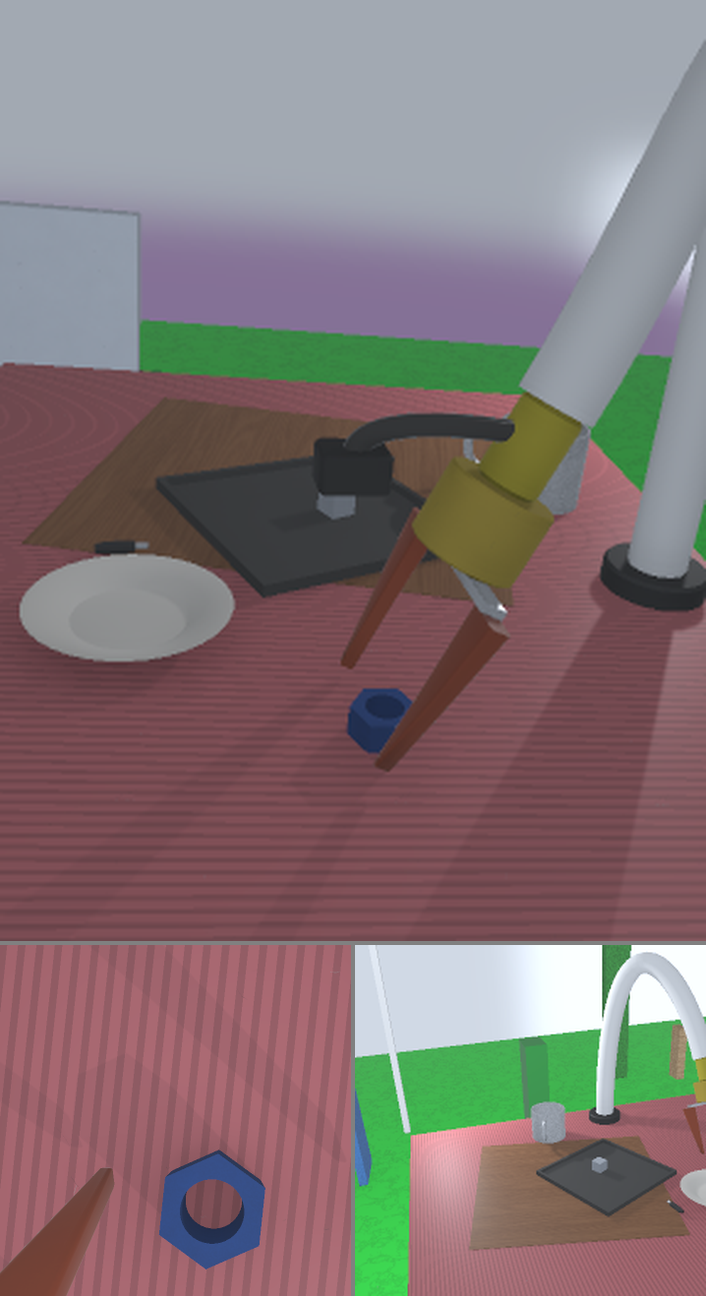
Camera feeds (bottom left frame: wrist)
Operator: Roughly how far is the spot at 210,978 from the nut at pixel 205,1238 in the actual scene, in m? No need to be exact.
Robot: 0.11 m.
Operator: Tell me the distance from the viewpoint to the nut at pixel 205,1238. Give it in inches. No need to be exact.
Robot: 6 in.
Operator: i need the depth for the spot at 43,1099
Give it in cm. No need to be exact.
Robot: 17 cm.
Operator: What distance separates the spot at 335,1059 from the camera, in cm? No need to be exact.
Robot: 16 cm.
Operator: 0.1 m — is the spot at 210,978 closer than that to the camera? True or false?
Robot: False.
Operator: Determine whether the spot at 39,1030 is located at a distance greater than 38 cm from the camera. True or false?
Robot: False.
